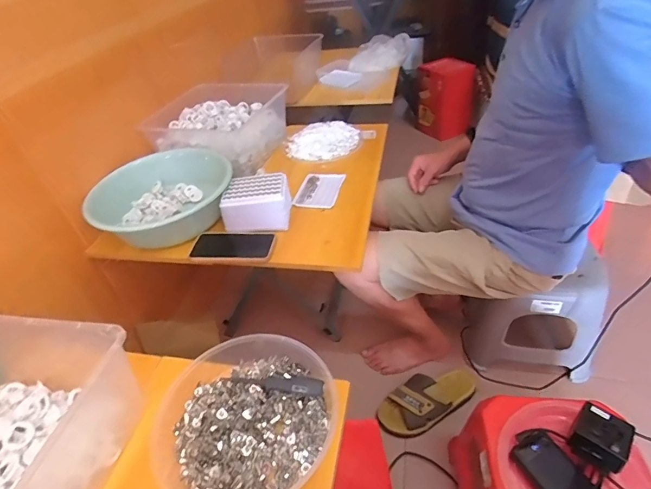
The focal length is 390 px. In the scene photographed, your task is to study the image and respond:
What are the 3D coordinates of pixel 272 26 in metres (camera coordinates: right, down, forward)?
(-0.248, -1.017, 1.847)

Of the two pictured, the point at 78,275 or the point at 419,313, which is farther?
the point at 419,313

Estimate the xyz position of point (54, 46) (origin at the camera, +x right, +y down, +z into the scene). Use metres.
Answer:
(-0.673, -0.491, 0.979)

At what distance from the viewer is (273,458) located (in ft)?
1.557

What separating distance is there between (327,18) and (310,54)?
1.285 m

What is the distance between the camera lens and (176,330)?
40.16 inches

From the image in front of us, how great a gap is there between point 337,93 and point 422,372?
0.931 m

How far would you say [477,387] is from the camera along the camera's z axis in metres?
1.032

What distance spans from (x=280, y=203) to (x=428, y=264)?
326 millimetres

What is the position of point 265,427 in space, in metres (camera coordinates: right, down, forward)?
(-0.076, 0.231, 0.498)

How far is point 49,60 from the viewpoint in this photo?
0.982 m

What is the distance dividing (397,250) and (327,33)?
7.176ft

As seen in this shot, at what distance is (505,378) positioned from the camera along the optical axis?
3.458ft

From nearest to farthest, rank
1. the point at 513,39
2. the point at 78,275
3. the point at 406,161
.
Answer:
the point at 513,39, the point at 78,275, the point at 406,161

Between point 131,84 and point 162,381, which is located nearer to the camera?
point 162,381

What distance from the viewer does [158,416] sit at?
53.7 cm

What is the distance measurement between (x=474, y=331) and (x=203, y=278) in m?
0.757

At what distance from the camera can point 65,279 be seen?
2.728ft

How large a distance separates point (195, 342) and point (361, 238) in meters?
0.534

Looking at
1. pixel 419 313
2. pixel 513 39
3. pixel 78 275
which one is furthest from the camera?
pixel 419 313

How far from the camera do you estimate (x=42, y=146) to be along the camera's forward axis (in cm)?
104.0

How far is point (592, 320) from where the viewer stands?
2.927 ft

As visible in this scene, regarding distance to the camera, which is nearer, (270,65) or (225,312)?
(225,312)
